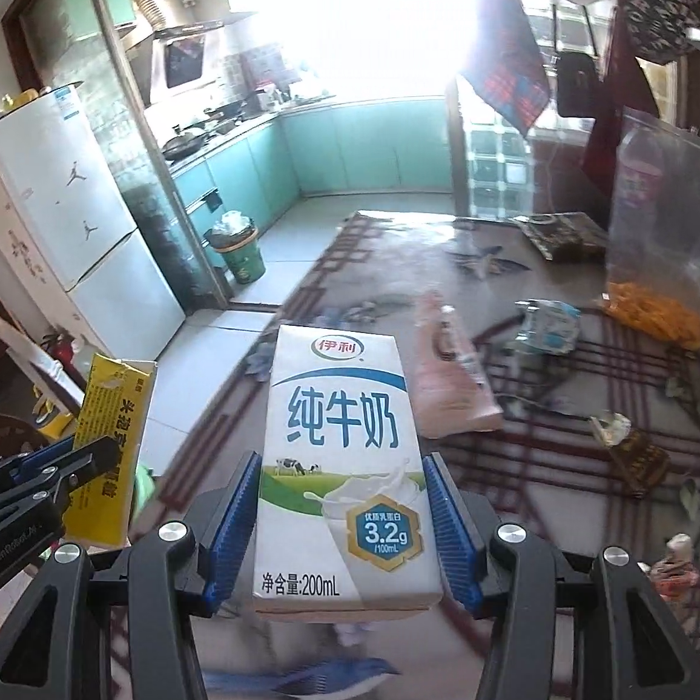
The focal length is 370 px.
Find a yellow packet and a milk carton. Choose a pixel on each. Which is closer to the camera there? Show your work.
Yellow packet: at (121, 386), depth ≈ 18.8 cm
Milk carton: at (346, 542), depth ≈ 9.2 cm
Compare the depths: 9.2 < 18.8
Closer to the camera: milk carton
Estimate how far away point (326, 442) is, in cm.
11.6
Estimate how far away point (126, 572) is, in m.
0.064
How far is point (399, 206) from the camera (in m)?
2.333
